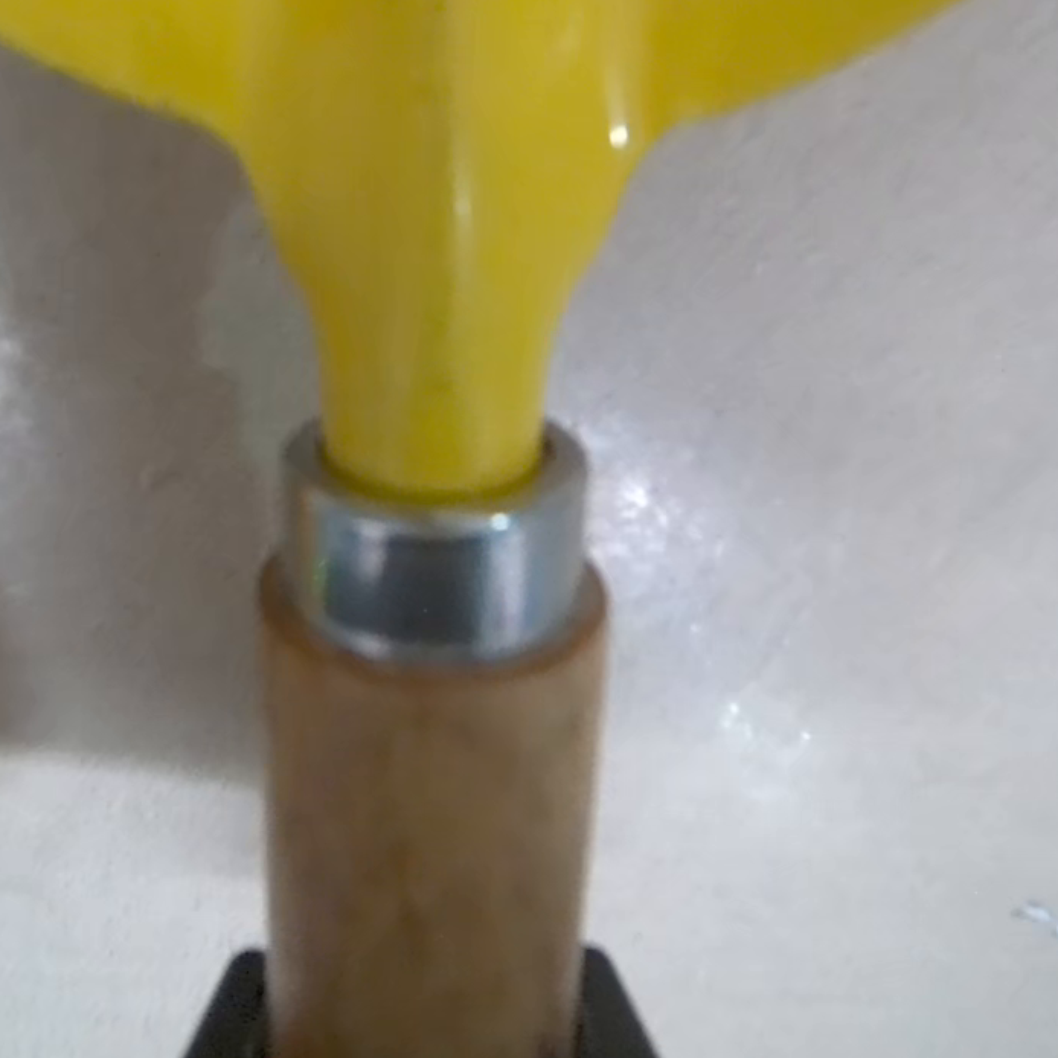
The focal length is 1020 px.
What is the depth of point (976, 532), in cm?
10.8
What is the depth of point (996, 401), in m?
0.101
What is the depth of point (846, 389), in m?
0.098
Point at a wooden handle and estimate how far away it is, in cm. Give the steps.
Pixel: (415, 1022)
Edge pixels: (270, 963), (580, 963)
Size in the image = 580 - 270 = 310 px
Real size: about 2.0 cm
Distance = focal length * real size / size in the image = 1020 * 2.0 / 310 = 6.6 cm
